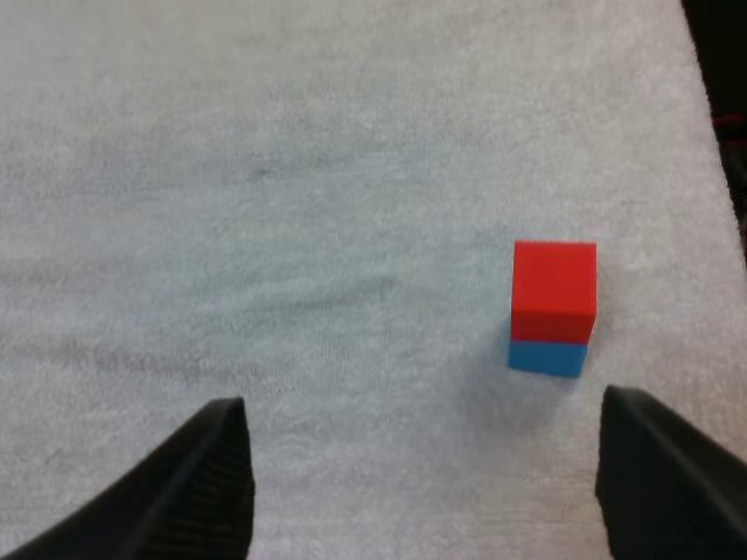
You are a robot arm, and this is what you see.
The picture puts the red cube @ (x=554, y=291) at a depth of 0.339 metres.
The blue cube @ (x=547, y=358) sits 0.382 metres from the camera.
The real width of the red cube @ (x=554, y=291) is roughly 0.038 metres.
